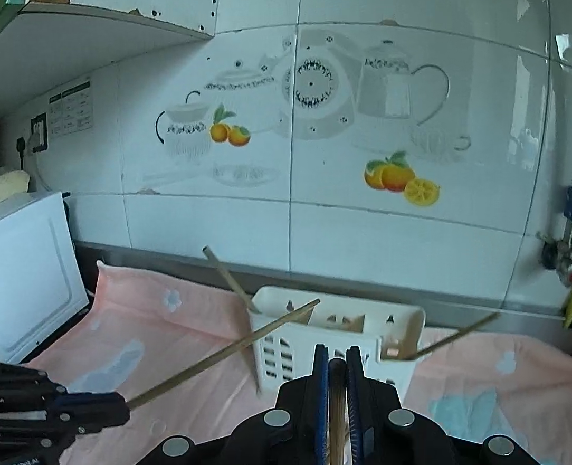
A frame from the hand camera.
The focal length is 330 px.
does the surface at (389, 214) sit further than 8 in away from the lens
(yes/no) Yes.
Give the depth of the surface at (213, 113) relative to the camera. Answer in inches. Around 17.6 in.
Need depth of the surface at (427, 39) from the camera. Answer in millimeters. Around 324 mm.
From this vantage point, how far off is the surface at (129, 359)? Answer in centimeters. Around 46.0 cm.
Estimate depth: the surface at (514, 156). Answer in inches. Around 13.0 in.
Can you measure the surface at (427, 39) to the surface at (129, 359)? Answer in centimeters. Around 62.8 cm.
